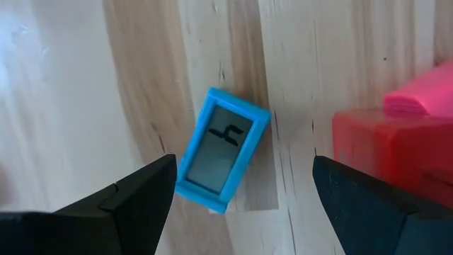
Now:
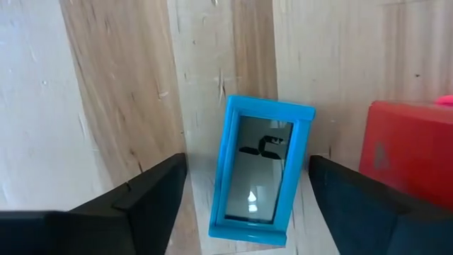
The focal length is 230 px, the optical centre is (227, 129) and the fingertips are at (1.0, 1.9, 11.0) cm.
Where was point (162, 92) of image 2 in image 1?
[176, 79]
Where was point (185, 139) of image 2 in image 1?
[194, 115]
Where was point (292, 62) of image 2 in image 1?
[277, 55]
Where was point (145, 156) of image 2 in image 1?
[164, 130]
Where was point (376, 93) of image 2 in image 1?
[350, 86]
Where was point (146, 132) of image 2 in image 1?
[165, 111]
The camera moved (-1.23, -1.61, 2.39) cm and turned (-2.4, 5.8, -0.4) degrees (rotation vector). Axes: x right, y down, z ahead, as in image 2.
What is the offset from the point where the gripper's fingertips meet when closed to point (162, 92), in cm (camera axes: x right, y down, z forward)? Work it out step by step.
Match in image 1: (176, 79)
Lens distortion: small
Without the rotation = (176, 79) rotated by (2.4, -5.8, 0.4) degrees = (151, 67)
Disparity in y = 67 - 92 = -25 px
Pixels from centre = 67 - 129 = -62 px
Depth = (focal length * move down - pixels from centre * move ahead) / disparity = (230 * (-1.61) - (-62) * 2.39) / (-25) = (-370.3 - (-148.18)) / (-25) = -222.12 / (-25) = 8.9 cm
Right of the camera = (x - centre x) * depth / focal length = (162 - 227) * 8.9 / 230 = -2.5 cm
Down from the camera = (y - centre y) * depth / focal length = (92 - 129) * 8.9 / 230 = -1.4 cm
From the fingertips = (right, down, depth) - fingertips = (-2.5, -1.4, 8.9) - (1.0, 1.9, 11.0) = (-3.5, -3.3, -2.1) cm
Between the fingers? no
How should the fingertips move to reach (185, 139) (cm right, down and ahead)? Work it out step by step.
Match in image 1: (194, 115)
Lens distortion: small
Without the rotation = (194, 115) rotated by (2.4, -5.8, 0.4) degrees = (170, 105)
Disparity in y = 105 - 139 = -34 px
Pixels from centre = 105 - 129 = -24 px
Depth = (focal length * move down - pixels from centre * move ahead) / disparity = (230 * (-1.61) - (-24) * 2.39) / (-34) = (-370.3 - (-57.36)) / (-34) = -312.94 / (-34) = 9.2 cm
Right of the camera = (x - centre x) * depth / focal length = (185 - 227) * 9.2 / 230 = -1.7 cm
Down from the camera = (y - centre y) * depth / focal length = (139 - 129) * 9.2 / 230 = 0.4 cm
From the fingertips = (right, down, depth) - fingertips = (-1.7, 0.4, 9.2) - (1.0, 1.9, 11.0) = (-2.7, -1.5, -1.8) cm
Between the fingers? no
